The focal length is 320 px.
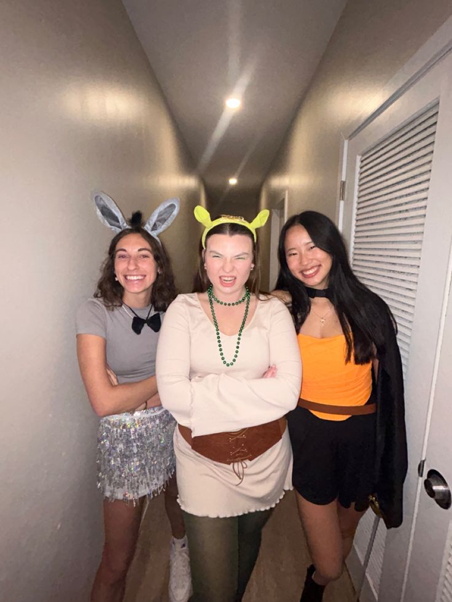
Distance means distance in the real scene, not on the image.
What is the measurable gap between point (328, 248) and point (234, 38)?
1800mm

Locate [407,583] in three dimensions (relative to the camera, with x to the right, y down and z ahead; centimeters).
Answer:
(65, 102, 114)

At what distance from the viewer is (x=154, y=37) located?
7.07 ft

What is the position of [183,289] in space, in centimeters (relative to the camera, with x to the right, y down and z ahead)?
(-55, -15, 413)

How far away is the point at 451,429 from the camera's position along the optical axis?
931mm

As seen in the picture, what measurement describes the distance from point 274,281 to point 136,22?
3.74 meters

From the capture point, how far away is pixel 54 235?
1135mm

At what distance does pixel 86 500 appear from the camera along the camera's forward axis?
1428mm

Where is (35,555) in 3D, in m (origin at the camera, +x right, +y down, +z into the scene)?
(-0.64, 0.85, 1.06)

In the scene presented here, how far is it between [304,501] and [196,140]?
4233mm

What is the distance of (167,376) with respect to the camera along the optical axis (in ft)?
3.49

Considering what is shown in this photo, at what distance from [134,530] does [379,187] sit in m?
1.86

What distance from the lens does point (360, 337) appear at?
127 cm

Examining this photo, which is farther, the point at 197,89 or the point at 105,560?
the point at 197,89

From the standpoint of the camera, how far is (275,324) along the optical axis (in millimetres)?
1167

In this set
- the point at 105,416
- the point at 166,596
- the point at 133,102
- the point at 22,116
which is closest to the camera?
the point at 22,116

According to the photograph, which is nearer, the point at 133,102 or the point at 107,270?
the point at 107,270

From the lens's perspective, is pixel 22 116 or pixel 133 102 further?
pixel 133 102

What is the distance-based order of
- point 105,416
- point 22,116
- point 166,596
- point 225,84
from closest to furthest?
point 22,116
point 105,416
point 166,596
point 225,84

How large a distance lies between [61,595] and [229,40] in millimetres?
3139

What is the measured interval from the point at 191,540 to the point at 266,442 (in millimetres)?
446

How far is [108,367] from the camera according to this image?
1.29 m

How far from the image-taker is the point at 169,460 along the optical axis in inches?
56.8
